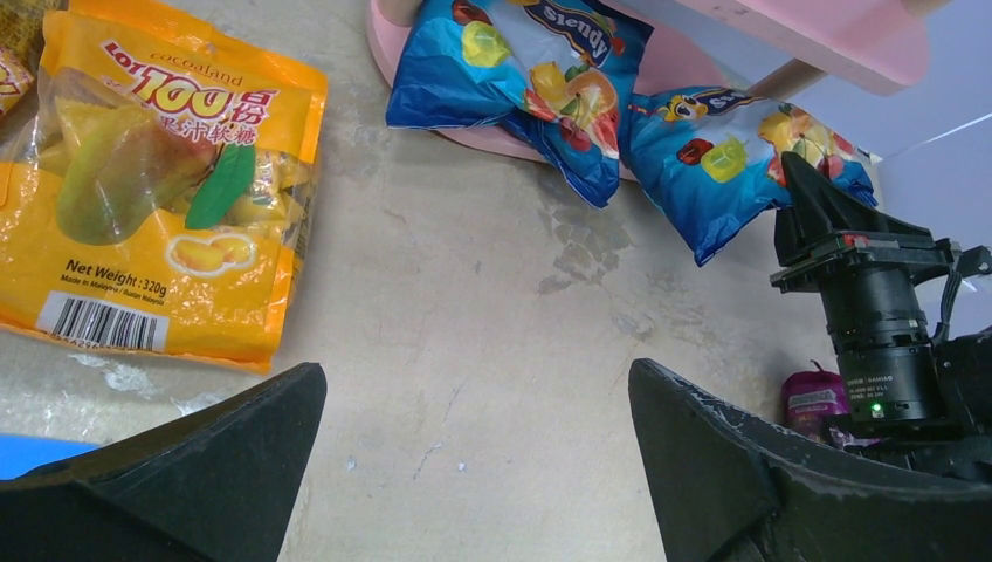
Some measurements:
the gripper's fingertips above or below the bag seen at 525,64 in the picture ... below
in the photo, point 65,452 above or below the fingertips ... below
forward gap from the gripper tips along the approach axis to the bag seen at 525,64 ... 10.5in
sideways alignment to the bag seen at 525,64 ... right by 0.9in
